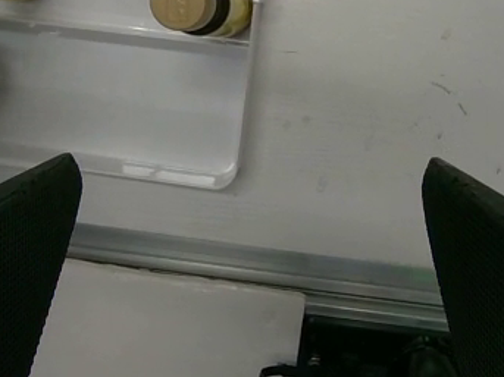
If I wanted my jaws lined up with the metal rail at (x=244, y=253), how far would I slide sideways? Answer in millimetres. Positive means right. -18
Along the tool's pointing axis, how far past the tip is the metal rail at (x=244, y=253)? Answer in millimetres. 118
